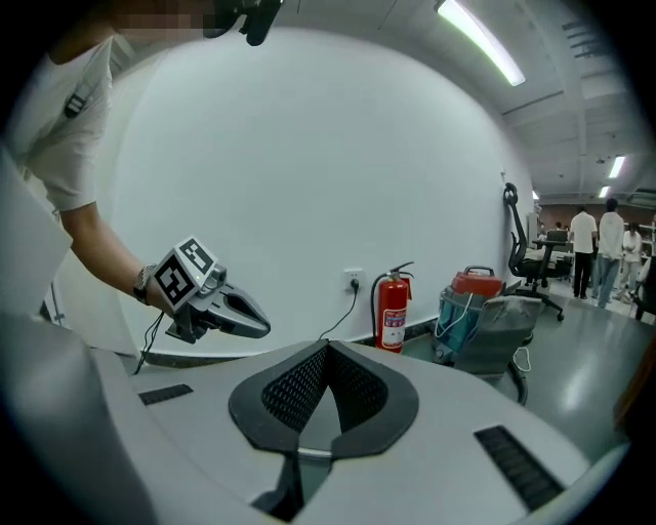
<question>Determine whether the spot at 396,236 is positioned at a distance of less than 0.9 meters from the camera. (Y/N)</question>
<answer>Y</answer>
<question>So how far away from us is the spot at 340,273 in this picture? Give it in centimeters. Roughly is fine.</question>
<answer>Estimated at 67 centimeters.</answer>
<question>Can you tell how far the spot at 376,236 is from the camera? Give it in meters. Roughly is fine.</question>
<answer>I'd say 0.68 meters.</answer>
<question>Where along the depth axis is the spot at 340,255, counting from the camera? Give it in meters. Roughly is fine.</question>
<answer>Somewhere near 0.66 meters.</answer>
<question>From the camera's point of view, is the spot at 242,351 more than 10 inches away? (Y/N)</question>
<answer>Y</answer>
